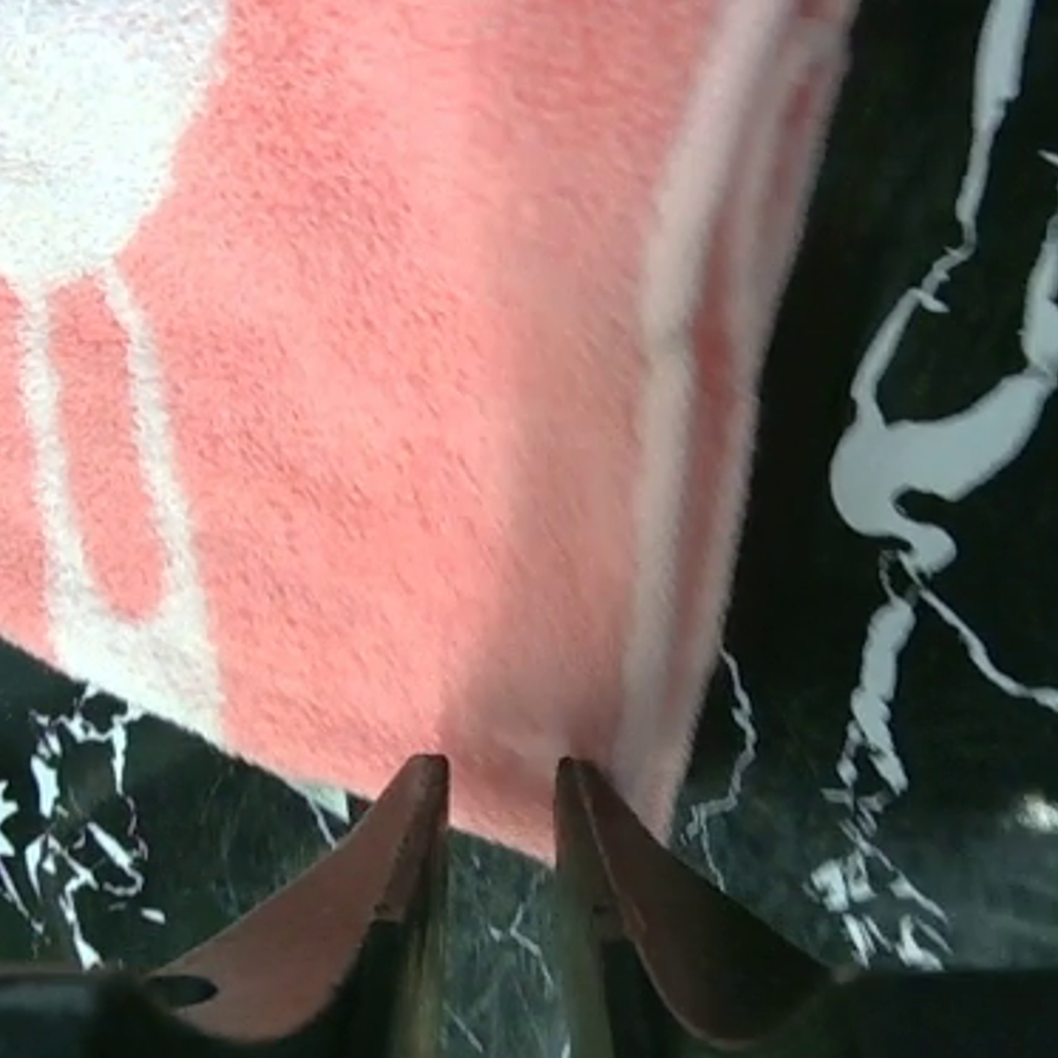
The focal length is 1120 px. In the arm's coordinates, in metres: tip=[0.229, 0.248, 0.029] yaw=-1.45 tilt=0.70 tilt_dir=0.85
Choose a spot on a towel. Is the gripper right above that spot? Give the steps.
Towel: pixel (265, 330)
Going straight down, the gripper lands at: (506, 781)
Error right in the image ~ -0.032 m
Error up in the image ~ 0.058 m
Image right, in the arm's axes = (cos(yaw), sin(yaw)) = (cos(-1.45), sin(-1.45)) = (0.121, -0.993)
Image up, in the arm's axes = (-sin(yaw), cos(yaw)) = (0.993, 0.121)
Move = error right * image right + error up * image up = -0.032 * (0.121, -0.993) + 0.058 * (0.993, 0.121) = (0.054, 0.039) m
New position = tip + move = (0.229, 0.248) + (0.054, 0.039) = (0.283, 0.287) m
Distance to move = sqrt(0.054**2 + 0.039**2) = 0.067 m
Lined up (within 0.02 m)? 0.067 >= 0.02, so no
